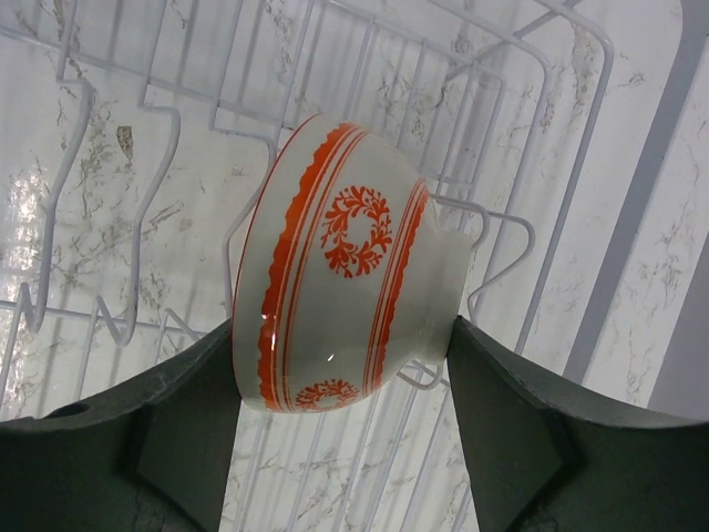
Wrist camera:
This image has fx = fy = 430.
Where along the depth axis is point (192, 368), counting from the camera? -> Depth: 10.3 centimetres.
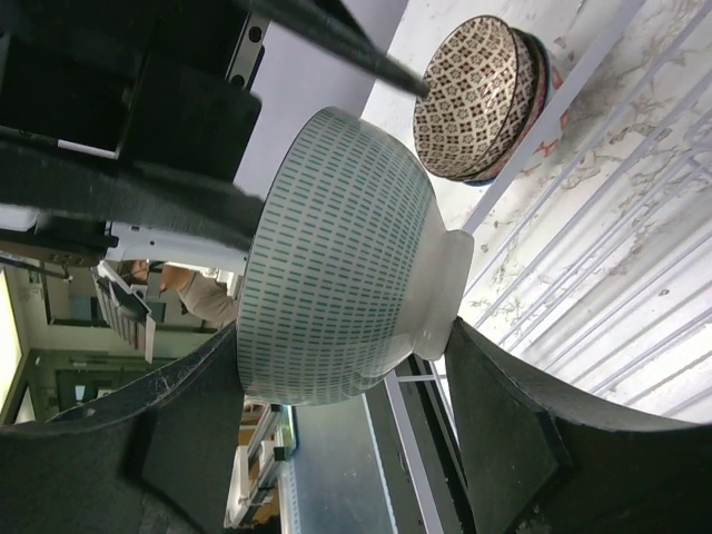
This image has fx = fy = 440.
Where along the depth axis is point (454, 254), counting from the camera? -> Depth: 13.8 centimetres.
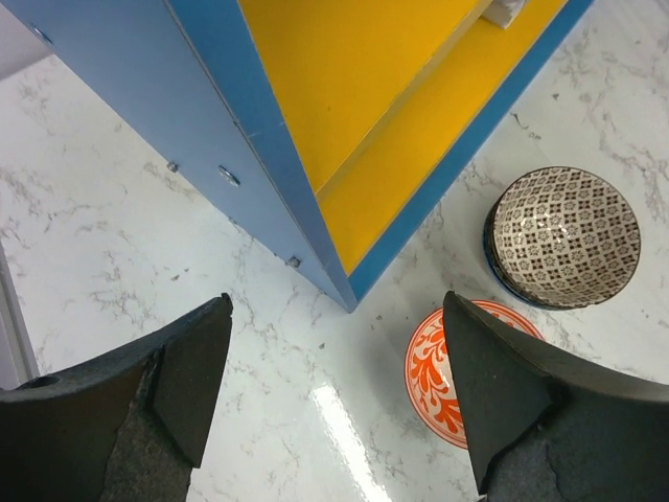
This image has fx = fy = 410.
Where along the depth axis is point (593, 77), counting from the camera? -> Depth: 45.7 centimetres.
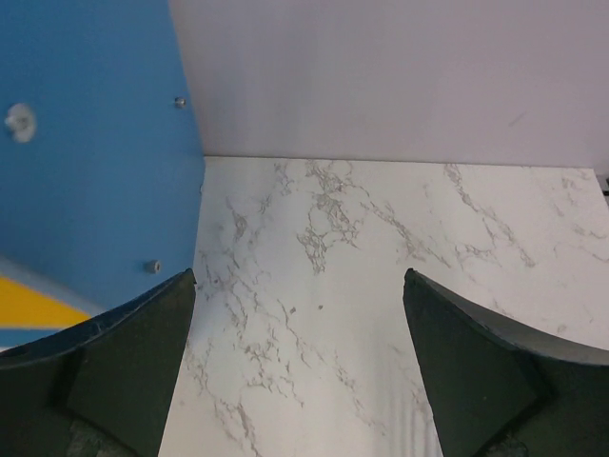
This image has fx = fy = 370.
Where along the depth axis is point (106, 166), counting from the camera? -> Depth: 17.4 centimetres.
